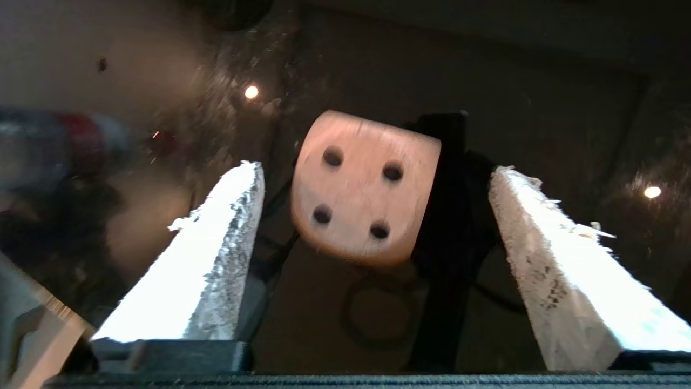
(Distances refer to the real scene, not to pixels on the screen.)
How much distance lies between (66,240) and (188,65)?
5.76 inches

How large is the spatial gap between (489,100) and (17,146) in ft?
0.968

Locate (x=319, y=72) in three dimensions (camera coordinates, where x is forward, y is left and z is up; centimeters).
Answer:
(18.1, 1.4, 6.5)

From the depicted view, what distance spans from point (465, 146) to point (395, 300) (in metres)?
0.087

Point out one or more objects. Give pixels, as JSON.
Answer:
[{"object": "beige die", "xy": [365, 186]}]

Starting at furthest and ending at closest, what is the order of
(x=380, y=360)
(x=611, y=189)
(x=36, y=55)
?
1. (x=36, y=55)
2. (x=380, y=360)
3. (x=611, y=189)

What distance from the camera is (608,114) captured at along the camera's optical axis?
6.09 inches

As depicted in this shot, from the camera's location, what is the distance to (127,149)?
21.4cm

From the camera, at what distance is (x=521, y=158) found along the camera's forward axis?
0.541 feet

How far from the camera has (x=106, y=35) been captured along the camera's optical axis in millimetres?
207

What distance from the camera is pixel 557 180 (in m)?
0.162

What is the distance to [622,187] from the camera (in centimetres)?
15.6

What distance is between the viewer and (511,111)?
0.164m

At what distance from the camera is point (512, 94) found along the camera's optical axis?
163 mm

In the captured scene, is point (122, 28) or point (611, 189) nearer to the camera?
point (611, 189)

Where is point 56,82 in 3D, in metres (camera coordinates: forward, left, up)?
(0.218, 0.184, 0.073)

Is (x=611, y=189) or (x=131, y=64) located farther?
(x=131, y=64)
